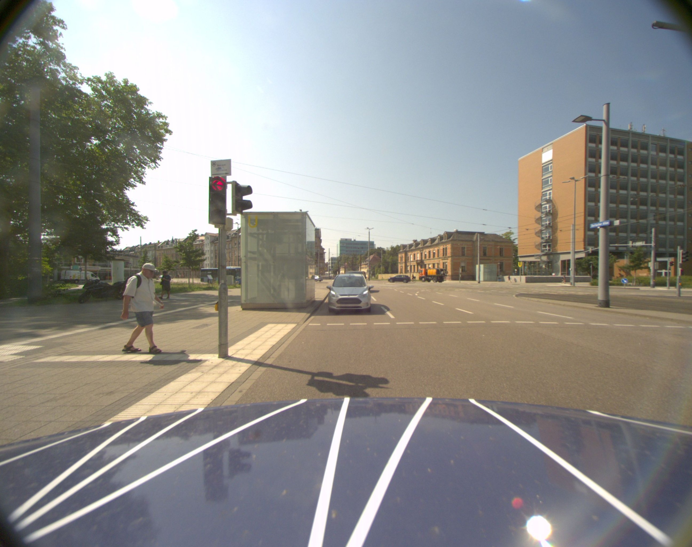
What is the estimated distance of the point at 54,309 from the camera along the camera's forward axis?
10.9 m

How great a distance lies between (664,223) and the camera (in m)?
65.0

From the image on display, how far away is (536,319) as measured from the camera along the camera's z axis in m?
8.53

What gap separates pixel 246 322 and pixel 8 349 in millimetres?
5123

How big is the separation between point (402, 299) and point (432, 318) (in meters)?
6.92

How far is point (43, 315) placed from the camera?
31.2 feet

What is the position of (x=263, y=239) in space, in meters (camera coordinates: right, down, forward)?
(-3.60, -1.57, 10.40)

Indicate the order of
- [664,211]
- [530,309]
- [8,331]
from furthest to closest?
1. [664,211]
2. [530,309]
3. [8,331]

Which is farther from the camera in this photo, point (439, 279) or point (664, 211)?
point (664, 211)

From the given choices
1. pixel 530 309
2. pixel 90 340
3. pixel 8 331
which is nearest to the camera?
pixel 90 340

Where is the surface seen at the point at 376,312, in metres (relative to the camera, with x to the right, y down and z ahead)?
(1.24, 1.53, 10.26)

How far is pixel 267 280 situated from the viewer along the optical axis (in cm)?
1042

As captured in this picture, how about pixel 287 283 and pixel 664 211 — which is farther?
pixel 664 211

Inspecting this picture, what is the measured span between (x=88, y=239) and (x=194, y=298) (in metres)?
7.04

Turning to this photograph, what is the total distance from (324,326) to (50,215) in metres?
22.6

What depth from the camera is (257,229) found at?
10358 millimetres

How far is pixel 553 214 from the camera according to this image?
6654 centimetres

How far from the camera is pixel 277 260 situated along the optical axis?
1039 centimetres

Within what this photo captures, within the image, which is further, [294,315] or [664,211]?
[664,211]

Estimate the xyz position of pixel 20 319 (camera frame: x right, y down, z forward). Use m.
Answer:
(-11.63, 1.54, 8.65)

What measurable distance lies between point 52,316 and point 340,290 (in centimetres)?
1096

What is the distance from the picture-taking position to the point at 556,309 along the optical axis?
37.3 feet

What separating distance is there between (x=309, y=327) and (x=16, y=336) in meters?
7.79
